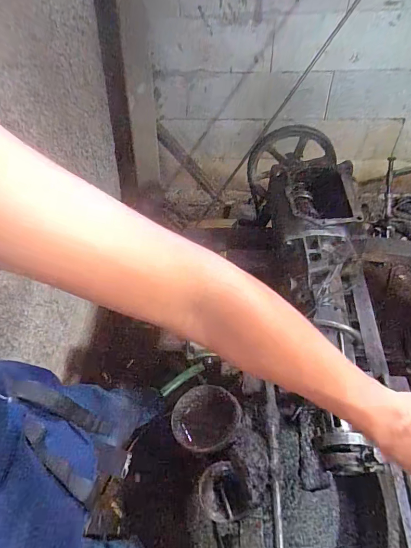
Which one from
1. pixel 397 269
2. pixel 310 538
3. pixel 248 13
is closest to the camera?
pixel 310 538

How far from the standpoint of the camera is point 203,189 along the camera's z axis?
5.996 feet

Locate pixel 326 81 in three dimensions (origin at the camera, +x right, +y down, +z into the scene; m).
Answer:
(0.467, -0.739, 1.398)

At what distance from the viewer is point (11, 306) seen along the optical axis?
0.949 meters

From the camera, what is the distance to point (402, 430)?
34.4 cm

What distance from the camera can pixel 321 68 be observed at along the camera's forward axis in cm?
134.2

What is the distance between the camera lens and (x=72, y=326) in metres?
1.281

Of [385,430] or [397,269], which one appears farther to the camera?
[397,269]

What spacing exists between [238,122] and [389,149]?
69.5 centimetres

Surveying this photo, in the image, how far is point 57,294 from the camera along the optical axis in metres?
1.174

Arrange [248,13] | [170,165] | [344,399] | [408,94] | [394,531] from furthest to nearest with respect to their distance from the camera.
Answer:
[170,165] > [408,94] > [248,13] > [394,531] > [344,399]

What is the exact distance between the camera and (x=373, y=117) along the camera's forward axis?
1.535m

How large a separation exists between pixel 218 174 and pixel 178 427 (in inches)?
51.99

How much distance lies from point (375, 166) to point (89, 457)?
1.700 m

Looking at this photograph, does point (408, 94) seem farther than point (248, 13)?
Yes

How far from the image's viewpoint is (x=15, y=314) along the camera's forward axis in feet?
3.190

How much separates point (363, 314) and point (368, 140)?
3.530 ft

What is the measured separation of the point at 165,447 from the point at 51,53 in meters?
1.171

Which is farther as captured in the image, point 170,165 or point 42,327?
point 170,165

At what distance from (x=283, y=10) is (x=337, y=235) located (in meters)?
0.888

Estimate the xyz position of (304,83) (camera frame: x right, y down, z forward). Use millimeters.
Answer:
(388, -745, 1424)

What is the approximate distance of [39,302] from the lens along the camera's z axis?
1.072m

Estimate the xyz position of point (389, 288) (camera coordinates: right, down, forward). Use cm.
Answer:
(81.8, 6.6, 161.7)
